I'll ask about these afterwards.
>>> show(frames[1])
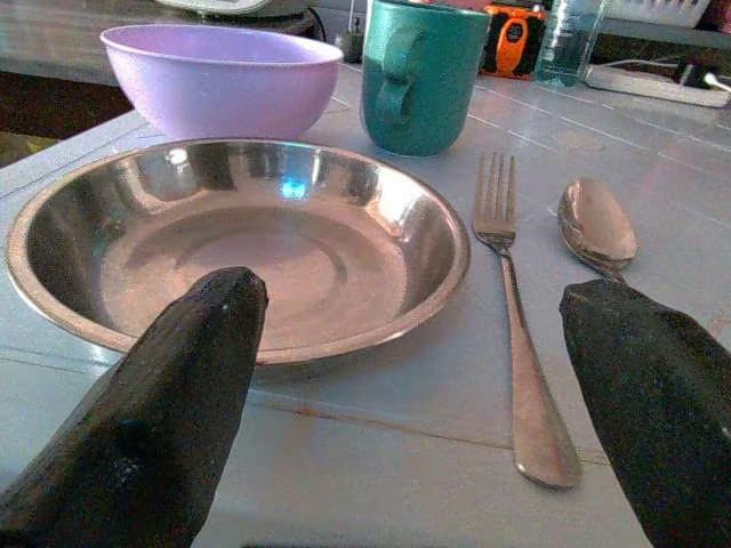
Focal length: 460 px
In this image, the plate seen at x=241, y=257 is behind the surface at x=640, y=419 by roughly 12.2 centimetres.
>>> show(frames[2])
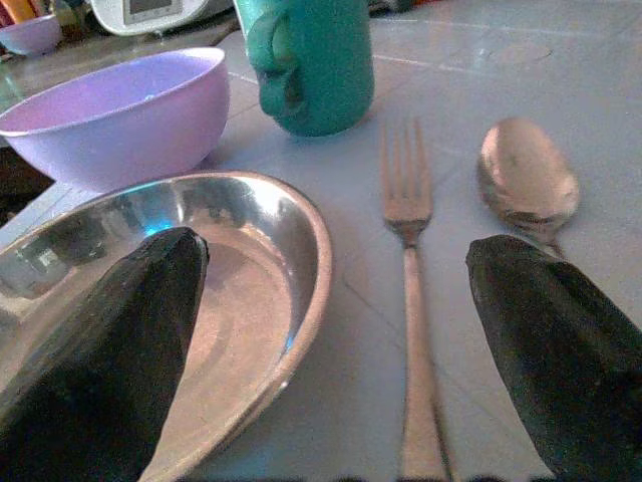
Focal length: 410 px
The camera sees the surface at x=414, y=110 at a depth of 27.8 centimetres.
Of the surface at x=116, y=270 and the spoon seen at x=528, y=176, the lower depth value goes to the surface at x=116, y=270.
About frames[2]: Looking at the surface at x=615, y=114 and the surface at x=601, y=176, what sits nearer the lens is the surface at x=601, y=176.
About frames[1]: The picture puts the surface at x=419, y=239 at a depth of 19.7 centimetres.
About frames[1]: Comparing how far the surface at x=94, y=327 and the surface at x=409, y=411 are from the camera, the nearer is the surface at x=94, y=327.
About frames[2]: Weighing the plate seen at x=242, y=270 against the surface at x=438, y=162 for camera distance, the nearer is the plate seen at x=242, y=270.
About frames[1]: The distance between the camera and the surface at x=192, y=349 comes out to 6.7 centimetres.
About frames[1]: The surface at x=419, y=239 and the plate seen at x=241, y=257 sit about 7.6 centimetres from each other.
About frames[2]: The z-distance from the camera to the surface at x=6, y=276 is 17.2 centimetres.
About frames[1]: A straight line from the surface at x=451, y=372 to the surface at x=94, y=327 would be 10.5 centimetres long.
